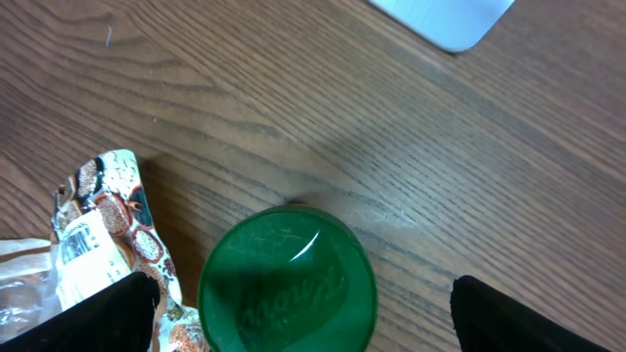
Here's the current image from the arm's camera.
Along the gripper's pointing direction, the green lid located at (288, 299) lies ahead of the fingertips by 1 cm.
